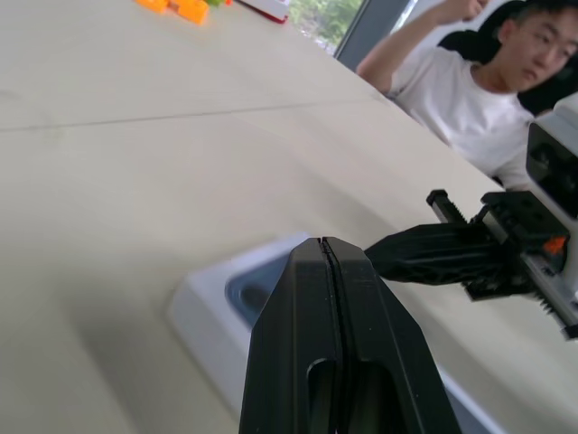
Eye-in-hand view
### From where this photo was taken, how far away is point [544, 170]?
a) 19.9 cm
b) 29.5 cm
a

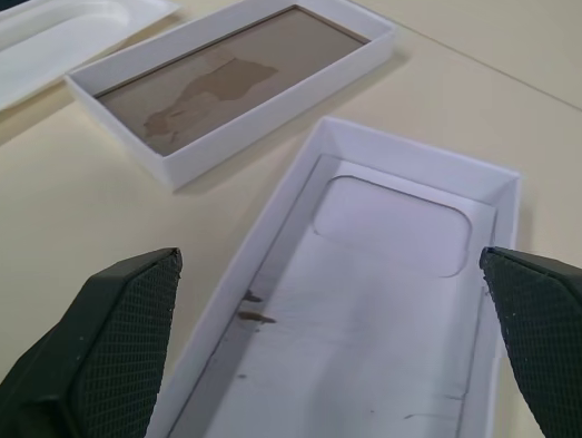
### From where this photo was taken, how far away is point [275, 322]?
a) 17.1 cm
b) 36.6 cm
a

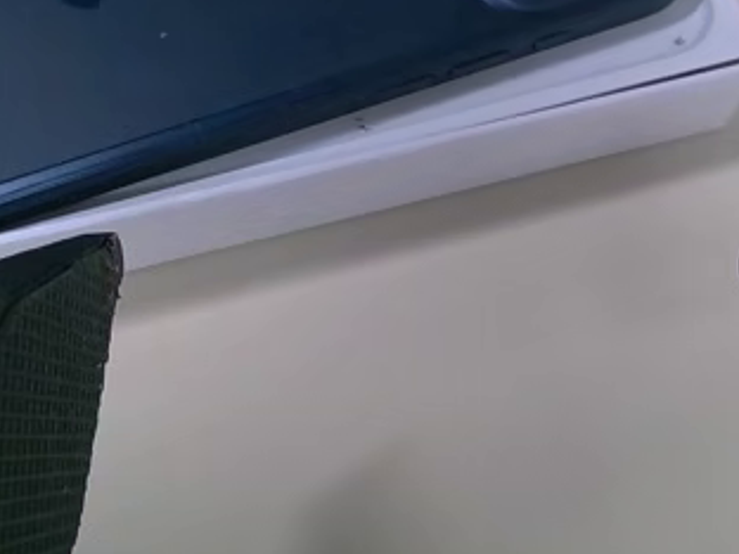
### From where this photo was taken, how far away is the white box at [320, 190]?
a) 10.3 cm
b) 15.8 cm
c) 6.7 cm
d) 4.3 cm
b

